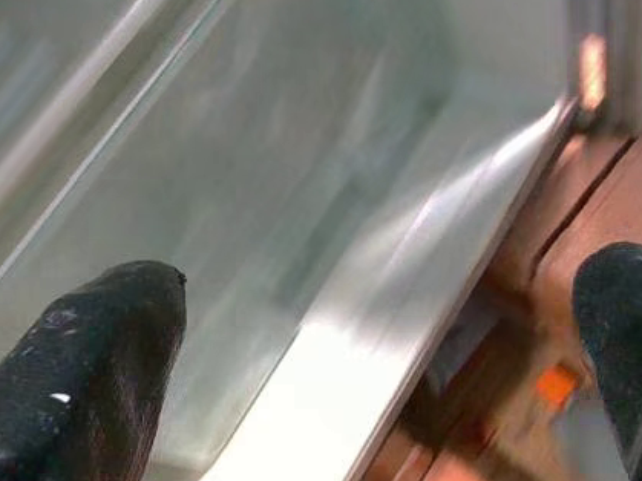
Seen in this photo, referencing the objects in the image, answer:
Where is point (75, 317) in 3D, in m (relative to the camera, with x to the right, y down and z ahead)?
(-0.029, 0.009, 0.074)

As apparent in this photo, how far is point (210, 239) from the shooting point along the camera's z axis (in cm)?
37.6

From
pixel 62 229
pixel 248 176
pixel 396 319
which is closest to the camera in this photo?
pixel 62 229

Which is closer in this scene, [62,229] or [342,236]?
[62,229]

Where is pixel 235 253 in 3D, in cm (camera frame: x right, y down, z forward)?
(-5.4, 0.9, 39.6)

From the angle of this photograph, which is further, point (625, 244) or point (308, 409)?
point (308, 409)

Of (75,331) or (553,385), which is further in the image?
(553,385)

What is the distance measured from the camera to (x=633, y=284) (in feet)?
0.28

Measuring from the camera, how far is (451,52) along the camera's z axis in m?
0.48

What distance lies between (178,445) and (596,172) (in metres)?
0.37

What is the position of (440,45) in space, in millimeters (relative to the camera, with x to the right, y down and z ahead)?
(91, -148, 473)

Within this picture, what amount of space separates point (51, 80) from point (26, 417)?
9.41 inches

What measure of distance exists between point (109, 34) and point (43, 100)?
1.53 inches

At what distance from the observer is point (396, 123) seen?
0.48 meters

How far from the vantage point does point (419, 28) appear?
453 mm

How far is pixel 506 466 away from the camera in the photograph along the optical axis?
58.5 centimetres

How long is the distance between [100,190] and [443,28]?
11.34 inches

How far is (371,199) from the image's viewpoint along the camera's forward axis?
1.563 feet

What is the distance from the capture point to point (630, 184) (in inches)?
18.61

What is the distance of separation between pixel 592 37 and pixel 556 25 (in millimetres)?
24

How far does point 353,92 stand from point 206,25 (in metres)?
0.15

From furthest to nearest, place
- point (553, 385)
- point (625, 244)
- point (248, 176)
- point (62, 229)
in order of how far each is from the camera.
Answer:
point (553, 385), point (248, 176), point (62, 229), point (625, 244)

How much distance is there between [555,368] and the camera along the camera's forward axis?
606mm
